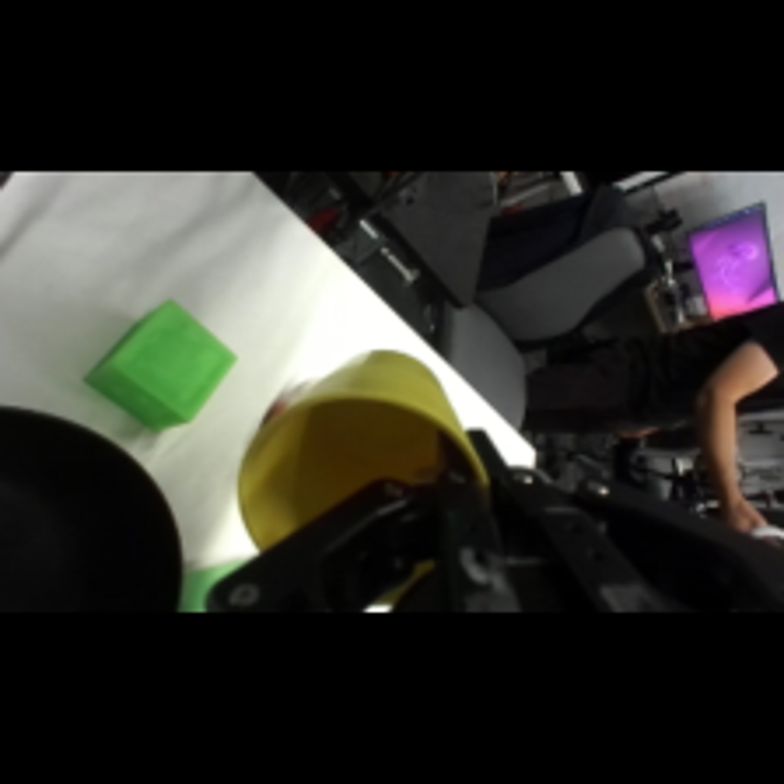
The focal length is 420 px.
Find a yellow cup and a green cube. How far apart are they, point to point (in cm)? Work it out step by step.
Yellow cup: at (358, 446), depth ~ 19.6 cm
Green cube: at (162, 365), depth ~ 24.8 cm
Offset in the image plane ~ 12.6 cm
Depth offset = 24.8 - 19.6 = 5.2 cm
Straight-line distance = sqrt(offset in the image plane**2 + depth offset**2) = sqrt(12.6**2 + 5.2**2) = 13.6 cm
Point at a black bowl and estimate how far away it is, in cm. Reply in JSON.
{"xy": [71, 516], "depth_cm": 23.6}
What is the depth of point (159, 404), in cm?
25.1
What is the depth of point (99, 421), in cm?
26.3
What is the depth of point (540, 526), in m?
0.092
